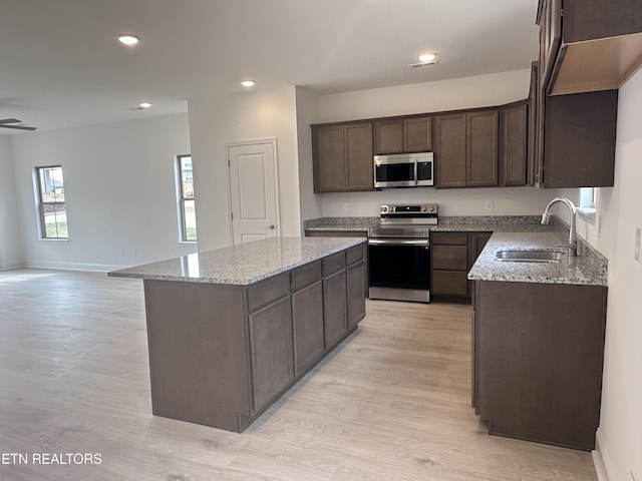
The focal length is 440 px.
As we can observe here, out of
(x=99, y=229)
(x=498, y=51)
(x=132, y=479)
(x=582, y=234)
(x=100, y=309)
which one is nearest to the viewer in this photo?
(x=132, y=479)

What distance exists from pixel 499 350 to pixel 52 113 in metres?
7.06

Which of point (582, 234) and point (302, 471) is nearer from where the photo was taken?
point (302, 471)

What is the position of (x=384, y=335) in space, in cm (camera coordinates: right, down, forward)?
(58, 86, 397)

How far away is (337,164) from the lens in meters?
5.59

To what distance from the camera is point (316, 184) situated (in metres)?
5.73

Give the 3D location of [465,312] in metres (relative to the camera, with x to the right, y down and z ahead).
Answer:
(1.54, 0.76, 4.65)

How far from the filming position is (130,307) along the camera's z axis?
5.43 metres

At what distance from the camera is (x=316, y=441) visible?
7.60ft

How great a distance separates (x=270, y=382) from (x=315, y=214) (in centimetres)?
343

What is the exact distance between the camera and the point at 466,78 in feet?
16.9

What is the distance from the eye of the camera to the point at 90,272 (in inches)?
325

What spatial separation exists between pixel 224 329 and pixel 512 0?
2888 millimetres

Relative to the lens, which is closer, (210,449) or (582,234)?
(210,449)

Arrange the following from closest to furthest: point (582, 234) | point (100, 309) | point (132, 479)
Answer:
point (132, 479) → point (582, 234) → point (100, 309)

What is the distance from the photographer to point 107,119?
293 inches

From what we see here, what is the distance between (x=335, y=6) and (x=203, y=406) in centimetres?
273

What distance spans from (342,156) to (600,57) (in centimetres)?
415

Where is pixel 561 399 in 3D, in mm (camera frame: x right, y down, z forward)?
(1175, 777, 2145)

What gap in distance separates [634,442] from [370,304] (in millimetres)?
3633

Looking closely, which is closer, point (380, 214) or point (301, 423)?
point (301, 423)

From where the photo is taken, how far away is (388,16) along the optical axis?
3236mm

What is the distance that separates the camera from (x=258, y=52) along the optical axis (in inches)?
156
